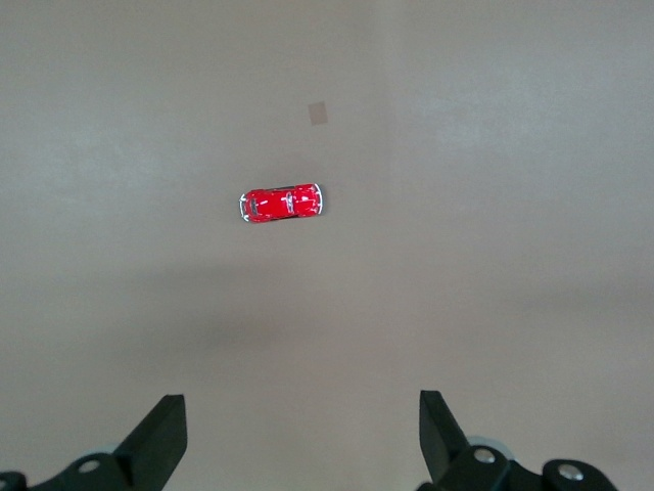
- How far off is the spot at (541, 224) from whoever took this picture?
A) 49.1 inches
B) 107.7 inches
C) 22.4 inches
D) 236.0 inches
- C)
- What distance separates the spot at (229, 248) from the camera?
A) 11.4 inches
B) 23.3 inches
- B)
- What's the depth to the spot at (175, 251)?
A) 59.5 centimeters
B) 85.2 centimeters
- A)
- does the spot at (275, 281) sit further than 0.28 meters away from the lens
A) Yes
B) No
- A)
